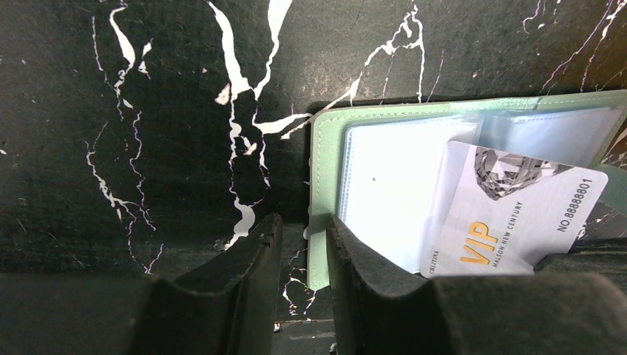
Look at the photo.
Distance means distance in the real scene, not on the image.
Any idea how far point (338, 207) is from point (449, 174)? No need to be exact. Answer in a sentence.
The vector from point (338, 207) to point (449, 174) has a length of 5 cm.
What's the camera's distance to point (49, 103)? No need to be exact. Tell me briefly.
The photo places point (49, 103) at a depth of 10 cm.
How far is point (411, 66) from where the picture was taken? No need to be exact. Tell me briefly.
The depth of point (411, 66) is 12 cm.
